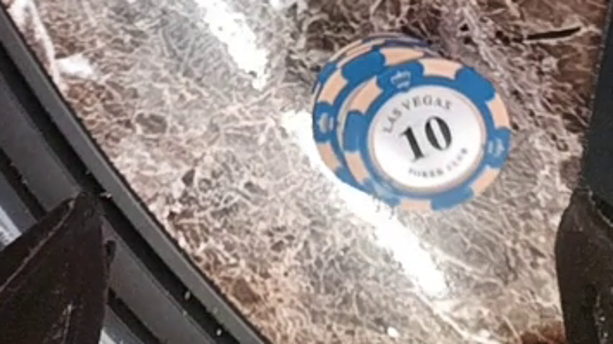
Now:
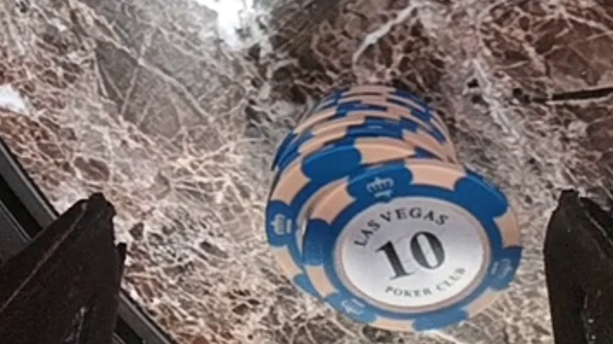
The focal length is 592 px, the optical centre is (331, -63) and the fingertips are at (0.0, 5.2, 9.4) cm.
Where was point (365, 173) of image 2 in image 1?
[389, 70]
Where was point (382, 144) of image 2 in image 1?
[400, 49]
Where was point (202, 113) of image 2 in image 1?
[250, 64]
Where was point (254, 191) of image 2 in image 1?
[291, 130]
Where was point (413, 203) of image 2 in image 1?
[425, 91]
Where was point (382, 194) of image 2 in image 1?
[402, 85]
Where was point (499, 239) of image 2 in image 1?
[492, 120]
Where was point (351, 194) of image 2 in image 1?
[379, 87]
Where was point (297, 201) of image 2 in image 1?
[338, 101]
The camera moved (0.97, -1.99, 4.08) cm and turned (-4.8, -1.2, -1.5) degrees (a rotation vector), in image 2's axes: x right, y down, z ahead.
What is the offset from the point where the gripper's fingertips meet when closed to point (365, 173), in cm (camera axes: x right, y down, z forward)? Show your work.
In image 1: (389, 70)
Lens distortion: large, but it has little effect on this depth
Corrected for the turn = (389, 70) rotated by (4.8, 1.2, 1.5) degrees = (398, 21)
Disparity in y = 21 - 173 = -152 px
Pixels from centre = 21 - (-63) = 84 px
Depth = (focal length × move down - pixels from centre × move ahead) / disparity = (592 × (-1.99) - 84 × 4.08) / (-152) = (-1178.08 - 342.72) / (-152) = -1520.8 / (-152) = 10.0 cm
Right of the camera ≈ 0.6 cm
Down from the camera ≈ 4.2 cm
From the fingertips = (right, down, depth) - fingertips = (0.6, 4.2, 10.0) - (0.0, 5.2, 9.4) = (0.6, -1.0, 0.6) cm
Between the fingers? maybe
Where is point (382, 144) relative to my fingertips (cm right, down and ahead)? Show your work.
In image 1: (400, 49)
Lens distortion: small
Corrected for the turn = (400, 49) rotated by (4.8, 1.2, 1.5) degrees = (409, 0)
Disparity in y = 0 - 144 = -144 px
Pixels from centre = 0 - (-63) = 63 px
Depth = (focal length × move down - pixels from centre × move ahead) / disparity = (592 × (-1.99) - 63 × 4.08) / (-144) = (-1178.08 - 257.04) / (-144) = -1435.12 / (-144) = 10.0 cm
Right of the camera ≈ 0.9 cm
Down from the camera ≈ 3.7 cm
From the fingertips = (right, down, depth) - fingertips = (0.9, 3.7, 10.0) - (0.0, 5.2, 9.4) = (0.9, -1.5, 0.6) cm
Between the fingers? maybe
